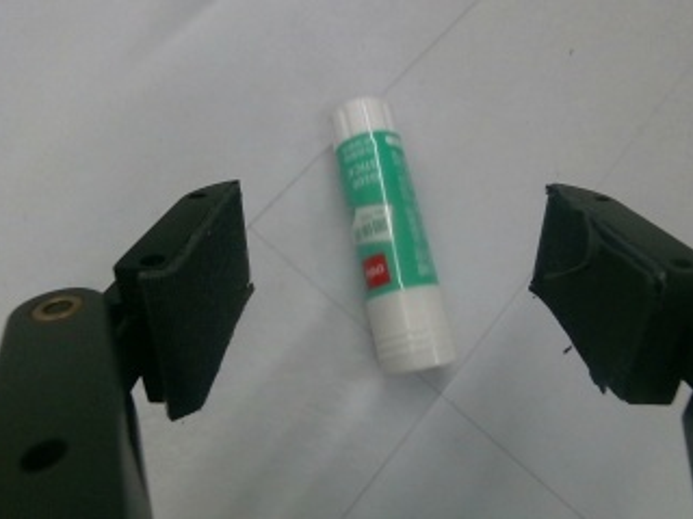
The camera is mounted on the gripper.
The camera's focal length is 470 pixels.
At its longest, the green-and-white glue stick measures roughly 97 mm.
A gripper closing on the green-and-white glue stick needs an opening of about 24 mm.
